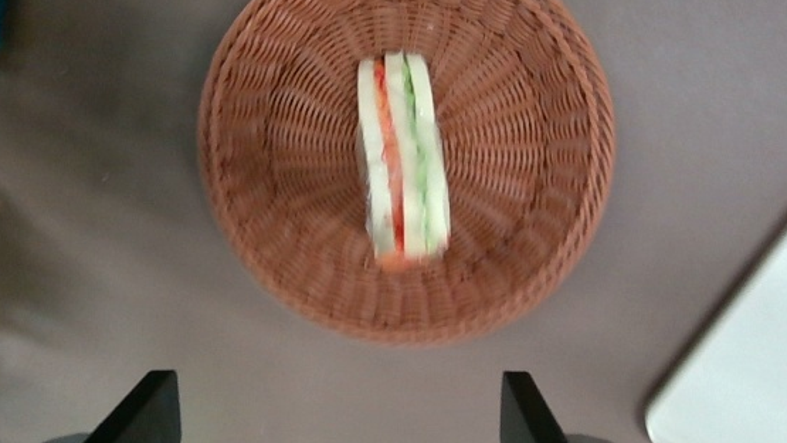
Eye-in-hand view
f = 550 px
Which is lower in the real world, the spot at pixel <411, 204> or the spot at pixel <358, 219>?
The spot at pixel <358, 219>

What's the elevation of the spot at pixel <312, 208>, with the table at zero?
1.9 cm

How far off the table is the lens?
43.4 cm

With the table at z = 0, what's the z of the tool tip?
29.6 cm

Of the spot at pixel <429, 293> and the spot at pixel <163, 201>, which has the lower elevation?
The spot at pixel <163, 201>

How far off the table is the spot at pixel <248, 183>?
3.2 cm

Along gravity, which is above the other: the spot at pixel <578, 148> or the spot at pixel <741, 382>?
The spot at pixel <578, 148>

